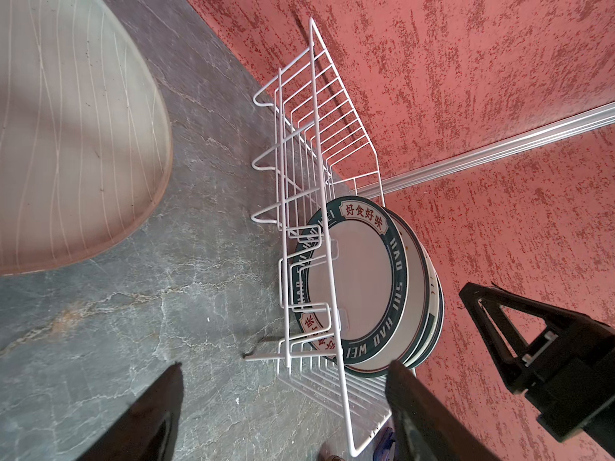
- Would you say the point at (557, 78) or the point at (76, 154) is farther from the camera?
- It's the point at (557, 78).
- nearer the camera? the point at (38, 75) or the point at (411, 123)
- The point at (38, 75) is closer.
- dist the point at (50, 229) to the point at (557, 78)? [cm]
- It comes to 81.1 cm.
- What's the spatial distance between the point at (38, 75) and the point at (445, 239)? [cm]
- Close to 86.0 cm.
